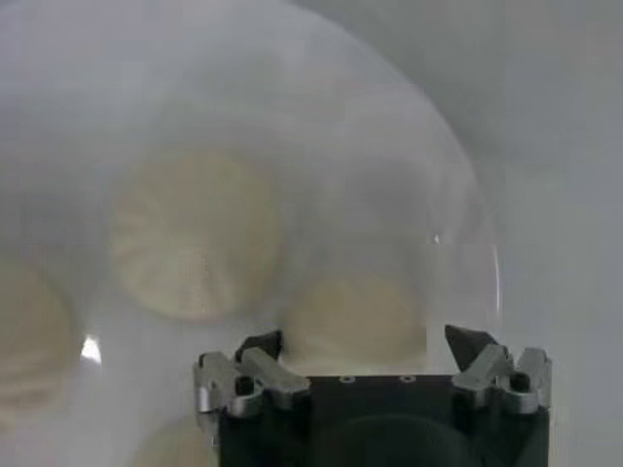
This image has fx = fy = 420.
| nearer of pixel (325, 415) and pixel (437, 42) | pixel (325, 415) |
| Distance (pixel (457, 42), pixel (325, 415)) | 22.3 cm |
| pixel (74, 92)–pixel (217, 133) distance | 6.3 cm |
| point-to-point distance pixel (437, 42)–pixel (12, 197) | 23.4 cm |
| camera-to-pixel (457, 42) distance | 24.7 cm |
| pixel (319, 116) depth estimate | 22.0 cm |
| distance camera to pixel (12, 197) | 19.7 cm |
